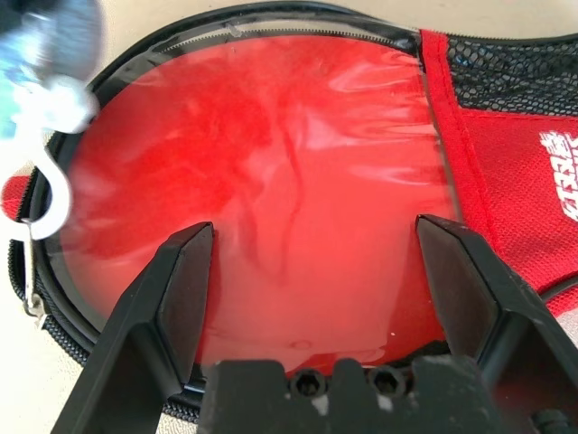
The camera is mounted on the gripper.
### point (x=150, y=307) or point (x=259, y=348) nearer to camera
Going with point (x=150, y=307).

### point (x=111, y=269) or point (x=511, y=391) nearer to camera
Going with point (x=511, y=391).

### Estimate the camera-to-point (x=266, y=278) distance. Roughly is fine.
About 12 centimeters.

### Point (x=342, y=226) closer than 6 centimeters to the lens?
No.

